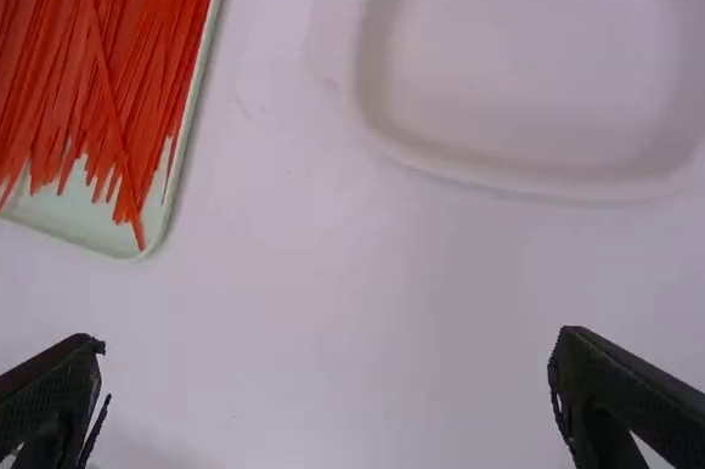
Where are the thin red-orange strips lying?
They are lying in the pale greenish-white tray at the upper left.
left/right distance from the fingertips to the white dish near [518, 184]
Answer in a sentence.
The TCP must translate sideways to align with the white dish near [518, 184], by 9.9 centimetres to the right.
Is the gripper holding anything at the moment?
No, nothing visible
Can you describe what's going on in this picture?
Two shallow containers sit on a plain, pale surface, seen from above. One holds a bundle of thin red-orange strips, and the other looks empty in the part that's visible. Two dark gripper fingers reach in from the lower corners.
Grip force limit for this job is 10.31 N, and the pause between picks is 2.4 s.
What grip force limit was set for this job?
10.31 N
